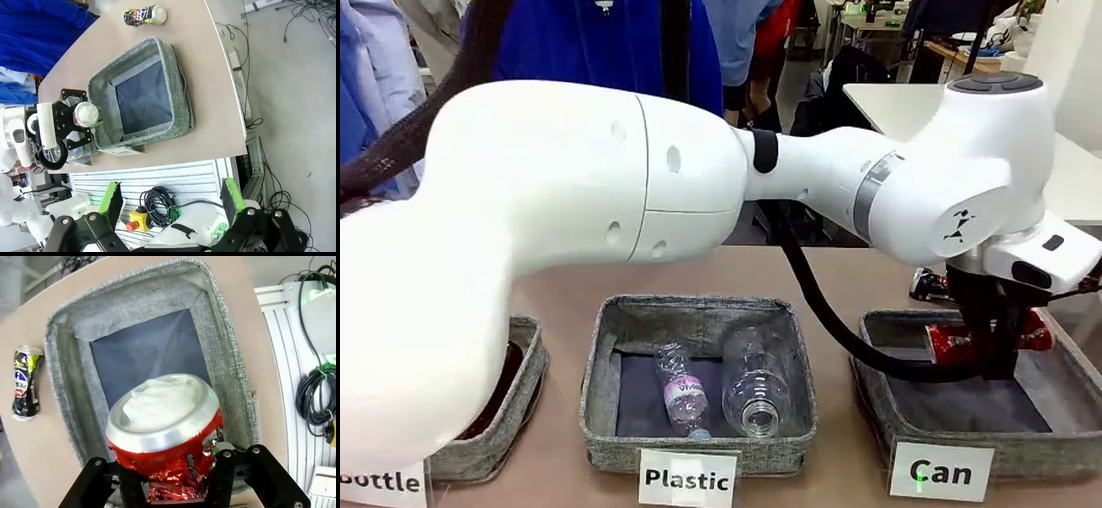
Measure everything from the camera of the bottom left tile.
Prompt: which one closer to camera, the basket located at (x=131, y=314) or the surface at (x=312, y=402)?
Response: The basket located at (x=131, y=314).

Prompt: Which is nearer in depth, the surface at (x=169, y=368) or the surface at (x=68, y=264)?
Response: The surface at (x=169, y=368).

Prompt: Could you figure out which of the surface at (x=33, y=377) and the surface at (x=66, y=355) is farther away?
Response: The surface at (x=33, y=377).

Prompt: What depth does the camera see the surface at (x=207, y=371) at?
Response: ~26.2 cm.

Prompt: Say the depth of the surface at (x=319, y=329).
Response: ~30.5 cm.

